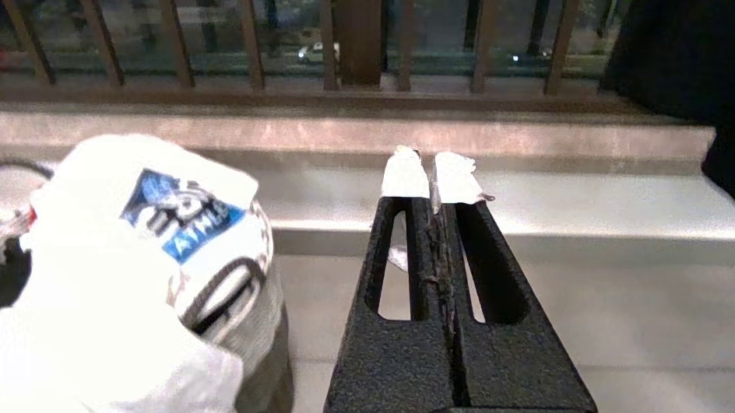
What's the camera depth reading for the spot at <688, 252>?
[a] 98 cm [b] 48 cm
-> [a]
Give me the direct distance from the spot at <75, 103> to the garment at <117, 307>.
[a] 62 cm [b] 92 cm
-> [a]
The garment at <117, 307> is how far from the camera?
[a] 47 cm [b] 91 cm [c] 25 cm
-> [a]
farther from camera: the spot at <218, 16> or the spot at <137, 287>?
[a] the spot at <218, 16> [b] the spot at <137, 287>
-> [a]
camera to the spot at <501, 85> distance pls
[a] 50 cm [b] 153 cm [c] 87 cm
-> [c]
